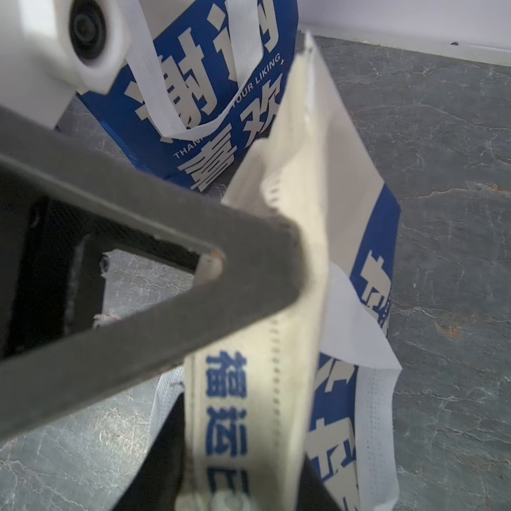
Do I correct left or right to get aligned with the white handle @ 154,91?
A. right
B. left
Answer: B
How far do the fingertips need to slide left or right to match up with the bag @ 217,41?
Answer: 0.3 inches to the left
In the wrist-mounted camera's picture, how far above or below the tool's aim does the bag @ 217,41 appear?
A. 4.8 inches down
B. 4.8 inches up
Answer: B
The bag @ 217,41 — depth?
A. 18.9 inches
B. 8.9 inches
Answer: B
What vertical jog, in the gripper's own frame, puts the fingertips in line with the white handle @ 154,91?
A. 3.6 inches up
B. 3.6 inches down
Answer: A
